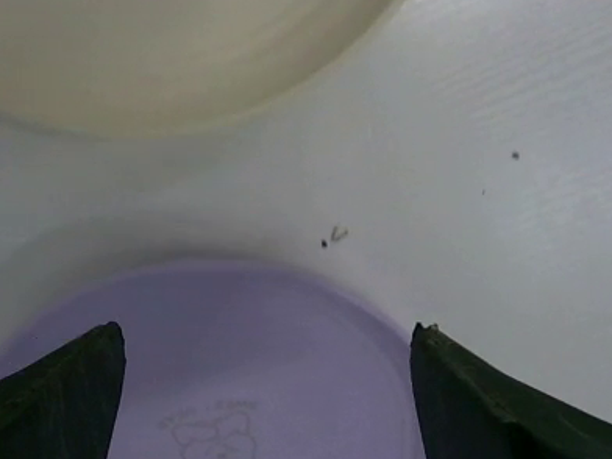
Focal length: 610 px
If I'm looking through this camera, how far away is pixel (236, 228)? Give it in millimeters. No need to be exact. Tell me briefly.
227 mm.
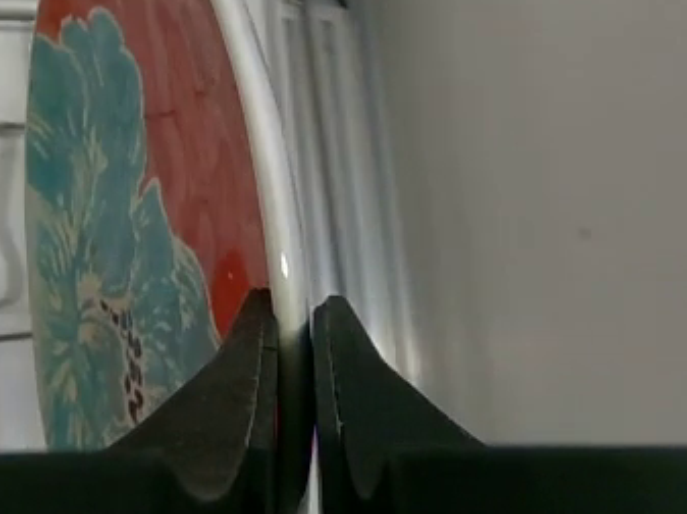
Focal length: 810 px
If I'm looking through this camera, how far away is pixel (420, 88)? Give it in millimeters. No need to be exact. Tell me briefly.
498 mm.
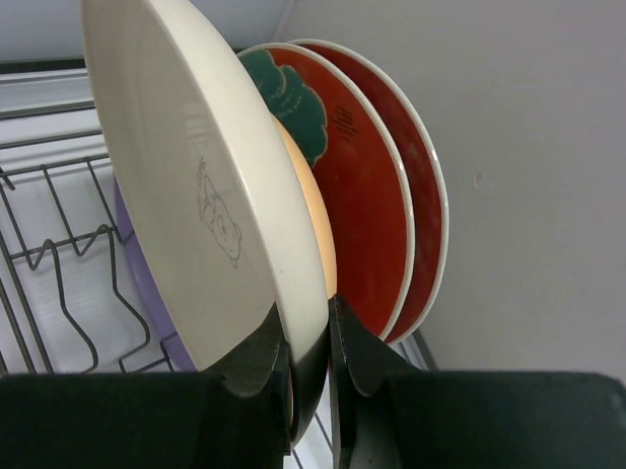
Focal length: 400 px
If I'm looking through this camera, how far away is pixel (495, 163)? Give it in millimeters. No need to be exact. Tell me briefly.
325 mm.
